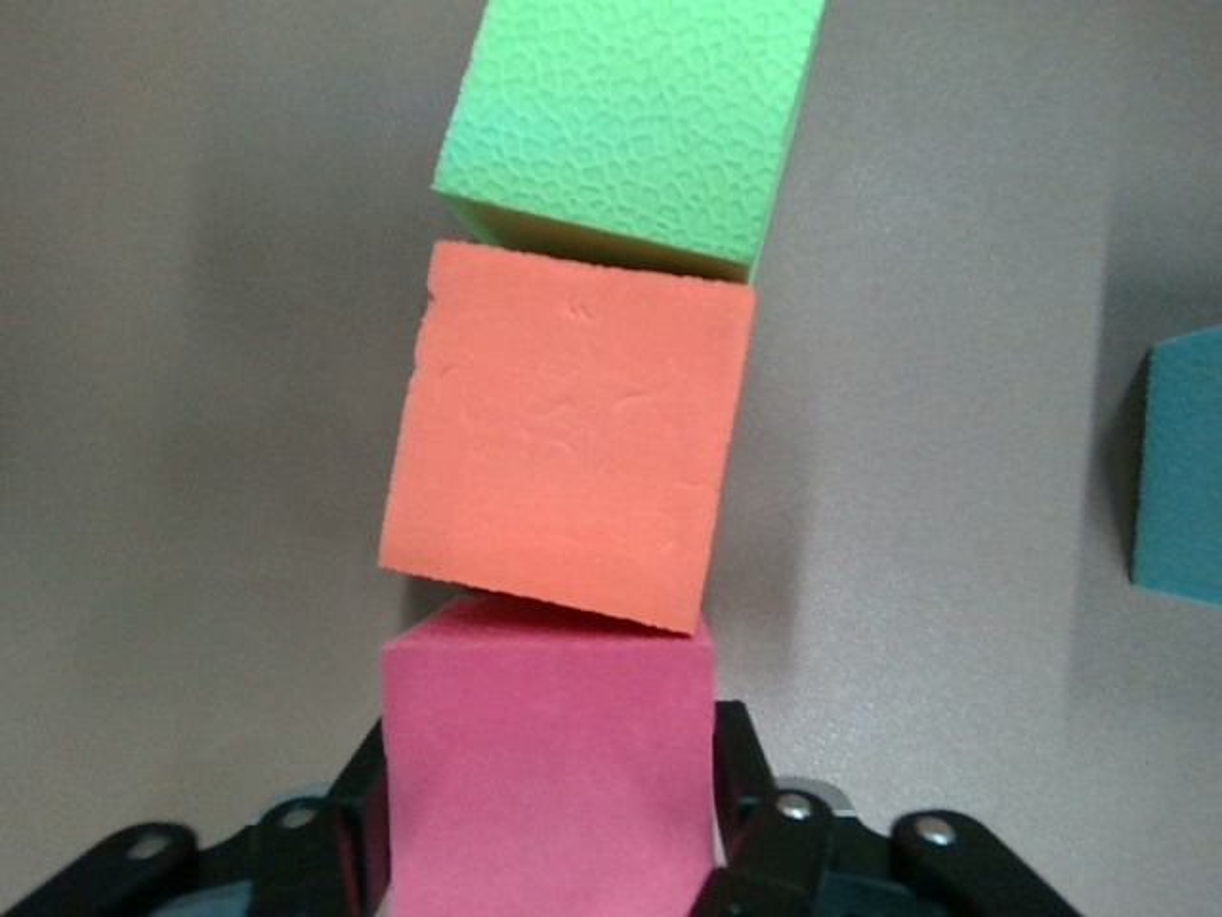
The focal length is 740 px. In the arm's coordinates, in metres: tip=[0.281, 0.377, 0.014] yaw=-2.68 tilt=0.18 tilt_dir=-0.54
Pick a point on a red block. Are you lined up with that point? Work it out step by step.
Red block: at (550, 765)
Where the gripper would land: (566, 730)
Offset right in the image: about 0.003 m
Offset up in the image: about 0.006 m, ignoring height (the point only appears below the landing spot because of the viewpoint)
Image right, in the arm's axes = (cos(yaw), sin(yaw)) = (cos(-2.68), sin(-2.68)) = (-0.895, -0.445)
Image up, in the arm's axes = (-sin(yaw), cos(yaw)) = (0.445, -0.895)
Move = offset right * image right + offset up * image up = 0.003 * (-0.895, -0.445) + 0.006 * (0.445, -0.895) = (0.000, -0.007) m
Goal = tip + move = (0.281, 0.377) + (0.000, -0.007) = (0.281, 0.370) m
Length of the move = sqrt(0.000^2 + (-0.007)^2) = 0.007 m
Lined up (within 0.02 m)? 0.007 < 0.02, so yes
